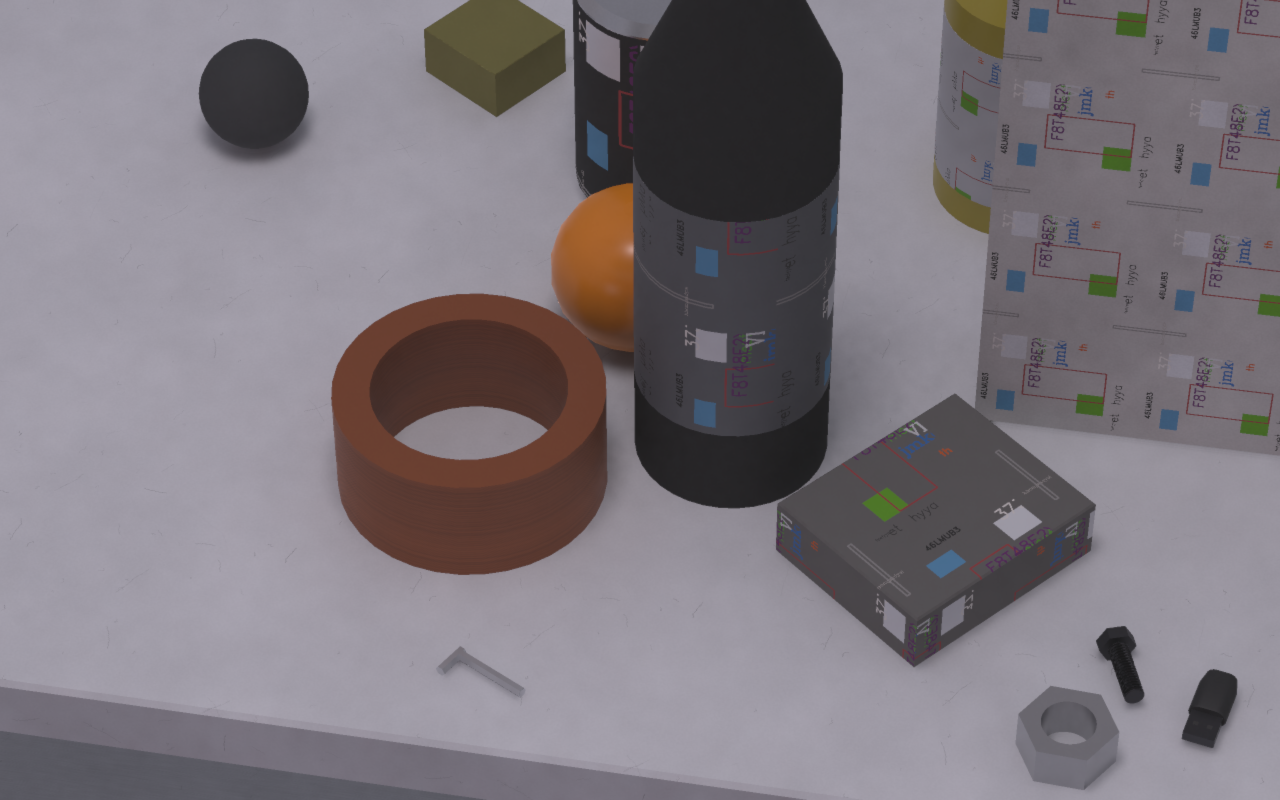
Out of the block at (x=495, y=52) and the nut at (x=1070, y=718), which one is the farther away? Tell me briefly. -> My answer is the block.
Which of these is closer to the viewer: the spot at (x=424, y=631) or the spot at (x=28, y=738)? Tell me briefly. -> The spot at (x=424, y=631).
The box at (x=934, y=528) is how far from the camera in feet? Tell me briefly. -> Its depth is about 4.9 ft.
What's the distance to the spot at (x=999, y=346) from the camera position in feet? Tell me briefly. -> 5.1 ft or so.
The spot at (x=663, y=120) and the spot at (x=334, y=175): which is further from the camera? Tell me briefly. -> The spot at (x=334, y=175) is deeper.
Report the depth value at the spot at (x=1188, y=238). Answer in feet. Tell me briefly. -> The spot at (x=1188, y=238) sits about 4.9 ft away.
